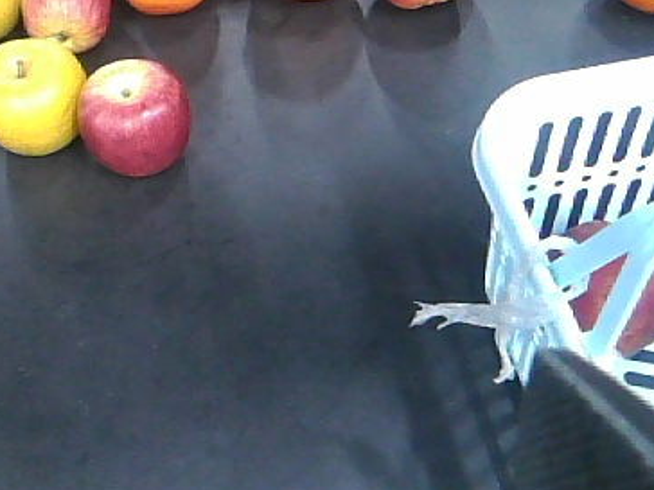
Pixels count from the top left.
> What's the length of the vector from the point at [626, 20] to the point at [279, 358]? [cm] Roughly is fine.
39 cm.
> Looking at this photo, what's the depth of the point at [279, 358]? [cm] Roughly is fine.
54 cm.
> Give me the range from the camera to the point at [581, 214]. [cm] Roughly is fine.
55 cm.
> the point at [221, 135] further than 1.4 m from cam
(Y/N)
N.
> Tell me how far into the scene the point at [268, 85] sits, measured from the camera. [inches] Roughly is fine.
26 in.
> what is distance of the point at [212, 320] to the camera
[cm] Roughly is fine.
56 cm.
